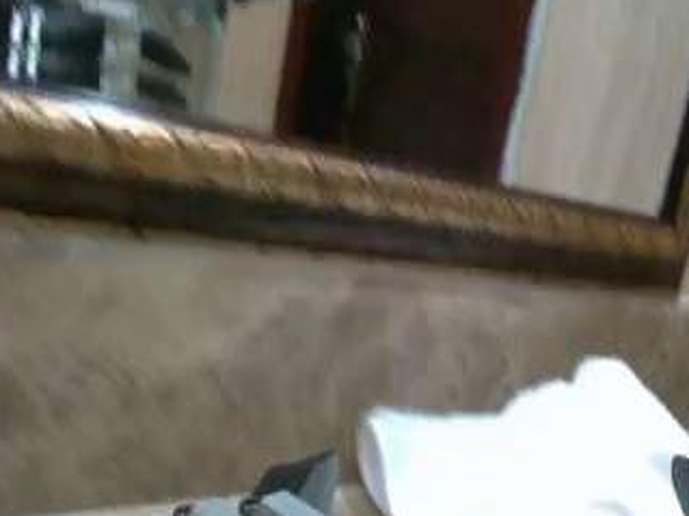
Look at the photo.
**Quick one: depth of the point at x=117, y=346, in millimeters? Roughly is fine. Reply in plain English.**
Seen from the camera, the point at x=117, y=346 lies at a depth of 392 mm.

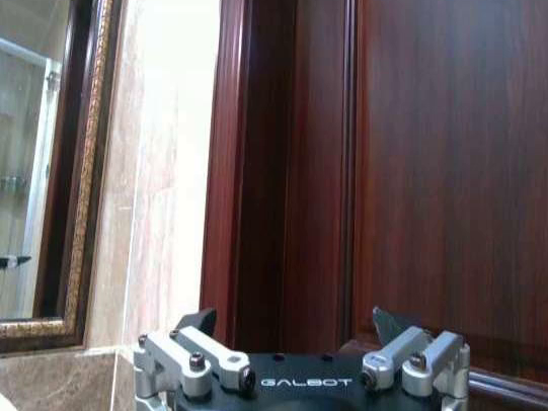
**Quick one: depth of the point at x=256, y=197, in millimeters? Roughly is fine. Reply in plain English.**
Seen from the camera, the point at x=256, y=197 lies at a depth of 524 mm.

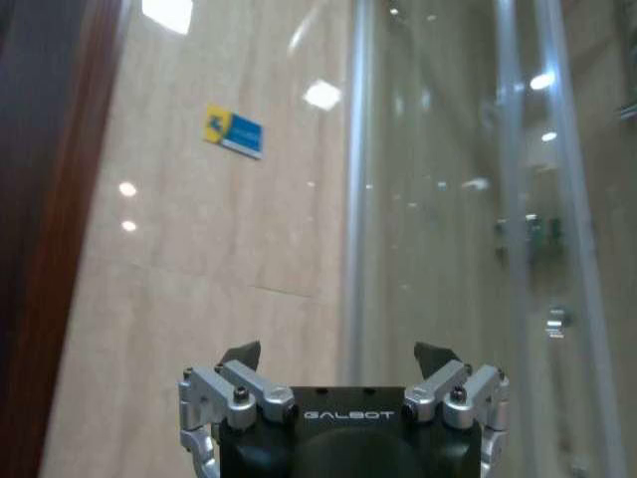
**Quick one: depth of the point at x=581, y=404, in millimeters? Roughly is fine. Reply in plain English.**
Seen from the camera, the point at x=581, y=404 lies at a depth of 384 mm.

